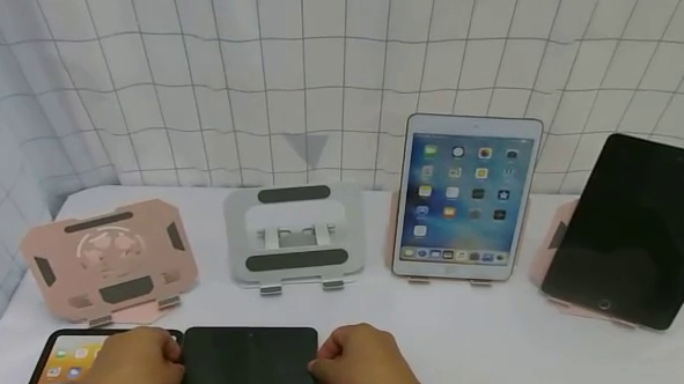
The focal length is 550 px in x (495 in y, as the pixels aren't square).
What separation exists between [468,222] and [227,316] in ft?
0.92

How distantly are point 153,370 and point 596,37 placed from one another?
0.58 m

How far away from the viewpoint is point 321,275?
61.5cm

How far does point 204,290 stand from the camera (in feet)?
1.96

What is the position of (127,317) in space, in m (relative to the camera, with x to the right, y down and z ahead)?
(-0.223, 0.145, 0.568)

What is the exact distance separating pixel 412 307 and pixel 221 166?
12.46 inches

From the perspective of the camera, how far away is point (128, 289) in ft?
1.87

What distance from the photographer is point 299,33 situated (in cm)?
59.5

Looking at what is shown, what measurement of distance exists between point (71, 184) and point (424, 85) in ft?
1.52

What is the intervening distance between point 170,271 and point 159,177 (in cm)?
18.8

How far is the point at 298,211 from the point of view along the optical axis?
66.8 cm

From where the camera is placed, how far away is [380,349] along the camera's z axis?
0.46 metres

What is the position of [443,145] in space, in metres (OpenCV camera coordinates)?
(0.102, -0.051, 0.562)

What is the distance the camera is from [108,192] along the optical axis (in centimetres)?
72.2

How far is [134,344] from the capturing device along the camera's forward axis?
0.45 m

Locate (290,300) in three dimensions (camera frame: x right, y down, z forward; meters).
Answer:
(-0.057, 0.132, 0.597)

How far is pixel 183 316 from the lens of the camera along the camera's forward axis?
1.869 feet
